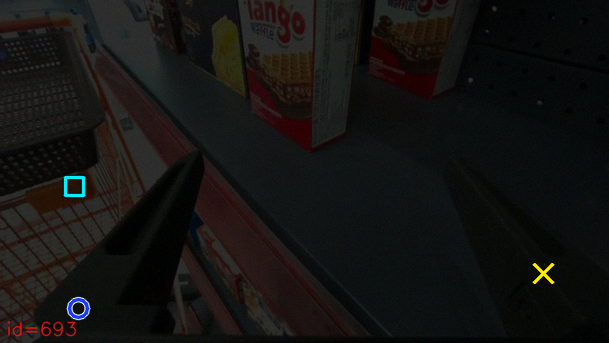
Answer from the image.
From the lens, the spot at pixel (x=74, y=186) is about 18.6 inches away.
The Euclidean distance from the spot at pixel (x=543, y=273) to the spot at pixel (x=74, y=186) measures 22.3 inches.
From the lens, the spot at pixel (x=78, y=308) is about 2.5 inches away.
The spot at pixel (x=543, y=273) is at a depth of 2.9 inches.
